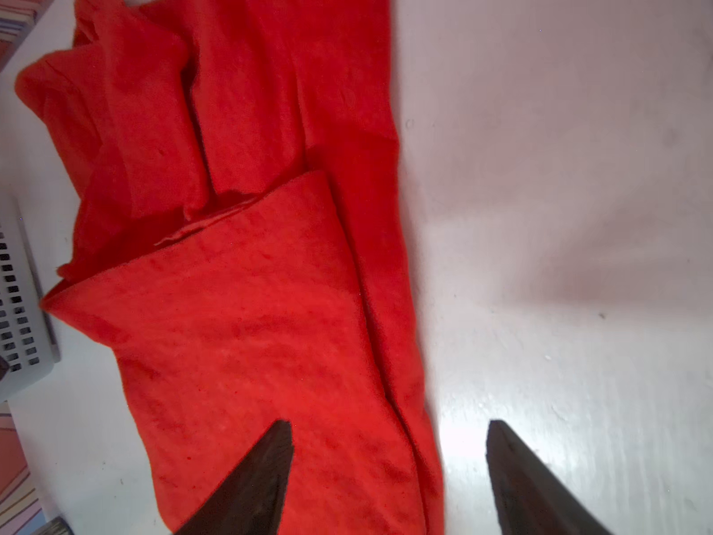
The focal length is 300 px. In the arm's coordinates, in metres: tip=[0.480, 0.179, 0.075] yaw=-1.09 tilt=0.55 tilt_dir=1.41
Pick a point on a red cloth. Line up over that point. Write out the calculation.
Red cloth: at (212, 110)
Spot straight below the gripper: (437, 358)
Offset right in the image ≈ -0.109 m
Offset up in the image ≈ 0.114 m
Image right, in the arm's axes = (cos(yaw), sin(yaw)) = (cos(-1.09), sin(-1.09)) = (0.462, -0.887)
Image up, in the arm's axes = (-sin(yaw), cos(yaw)) = (0.887, 0.462)
Move = offset right * image right + offset up * image up = -0.109 * (0.462, -0.887) + 0.114 * (0.887, 0.462) = (0.051, 0.149) m
New position = tip + move = (0.480, 0.179) + (0.051, 0.149) = (0.531, 0.328) m
Length of the move = sqrt(0.051^2 + 0.149^2) = 0.157 m
Lined up before moving (within 0.02 m)? 0.157 >= 0.02, so no
